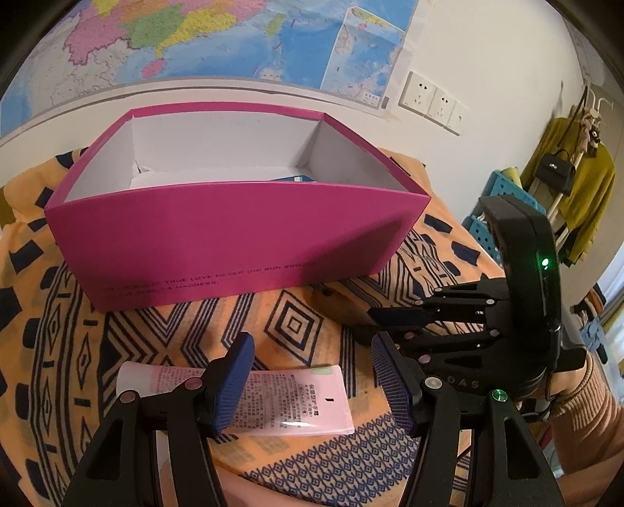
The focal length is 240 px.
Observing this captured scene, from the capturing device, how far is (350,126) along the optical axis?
394 millimetres

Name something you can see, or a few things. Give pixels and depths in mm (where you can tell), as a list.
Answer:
- pink tube (281, 401): 127 mm
- map (233, 35)
- open magenta box (233, 242): 148 mm

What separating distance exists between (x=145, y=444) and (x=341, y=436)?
0.414 ft

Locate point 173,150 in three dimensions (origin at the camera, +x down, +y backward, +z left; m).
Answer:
(-0.177, -0.267, 0.199)

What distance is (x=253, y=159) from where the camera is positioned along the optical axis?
0.34 m

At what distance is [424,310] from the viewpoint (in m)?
0.18

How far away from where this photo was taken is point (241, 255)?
160 mm

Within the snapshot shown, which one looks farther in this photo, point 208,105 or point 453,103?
point 453,103

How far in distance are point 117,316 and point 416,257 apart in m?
0.34

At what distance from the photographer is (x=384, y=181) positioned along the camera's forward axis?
0.24 metres

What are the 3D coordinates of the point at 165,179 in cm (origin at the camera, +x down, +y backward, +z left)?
(-13.3, -27.0, 20.6)

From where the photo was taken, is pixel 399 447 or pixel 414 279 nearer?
pixel 399 447

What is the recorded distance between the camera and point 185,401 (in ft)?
0.21

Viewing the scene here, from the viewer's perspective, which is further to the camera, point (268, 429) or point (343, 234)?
point (343, 234)

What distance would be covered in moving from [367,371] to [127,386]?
169 mm

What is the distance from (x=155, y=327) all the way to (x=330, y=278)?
163 millimetres

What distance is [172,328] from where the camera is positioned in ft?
0.52

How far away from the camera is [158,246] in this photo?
124 millimetres
